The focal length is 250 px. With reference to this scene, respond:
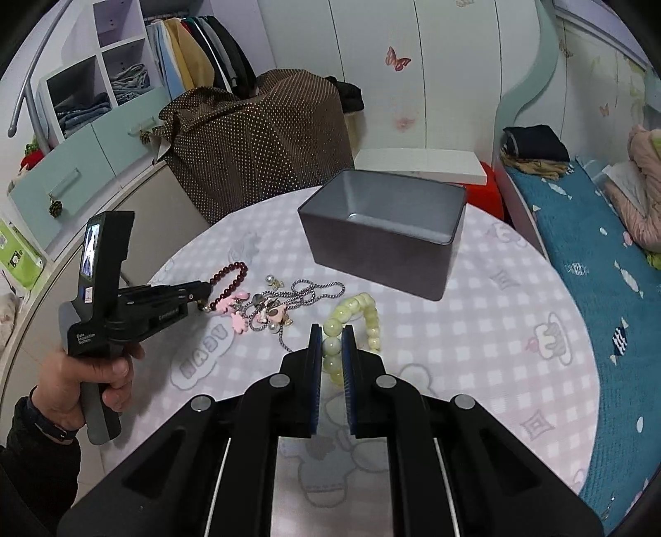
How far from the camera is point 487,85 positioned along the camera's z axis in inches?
31.62

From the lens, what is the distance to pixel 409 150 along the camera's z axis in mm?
1171

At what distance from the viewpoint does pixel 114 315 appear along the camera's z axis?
0.137 metres

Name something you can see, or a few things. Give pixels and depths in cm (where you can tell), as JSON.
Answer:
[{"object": "pale yellow-green bead bracelet", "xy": [369, 312]}, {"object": "round table", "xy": [516, 330], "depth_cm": 17.3}, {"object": "brown dotted cloth", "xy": [257, 136], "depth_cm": 59.5}, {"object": "teal cover", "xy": [599, 255]}, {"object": "open grey box", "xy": [384, 231], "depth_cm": 19.2}]

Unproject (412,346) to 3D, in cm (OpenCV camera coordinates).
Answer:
(6.6, 6.2, 19.2)

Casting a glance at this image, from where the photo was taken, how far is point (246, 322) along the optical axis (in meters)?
0.238

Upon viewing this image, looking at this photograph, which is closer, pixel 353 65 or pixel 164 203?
pixel 164 203

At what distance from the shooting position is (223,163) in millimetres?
707

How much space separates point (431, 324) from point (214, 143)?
76.9 centimetres

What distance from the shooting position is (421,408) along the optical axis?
0.059 m

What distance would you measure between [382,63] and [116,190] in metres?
1.257

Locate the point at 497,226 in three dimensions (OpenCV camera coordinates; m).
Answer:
(0.204, -0.051, 0.261)

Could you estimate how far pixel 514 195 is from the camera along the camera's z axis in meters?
0.816

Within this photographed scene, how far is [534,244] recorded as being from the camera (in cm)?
64.4

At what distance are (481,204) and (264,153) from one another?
0.912 m

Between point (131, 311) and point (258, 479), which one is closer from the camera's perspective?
point (258, 479)

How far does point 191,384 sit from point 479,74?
4.748 ft

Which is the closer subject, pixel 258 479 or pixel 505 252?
pixel 258 479
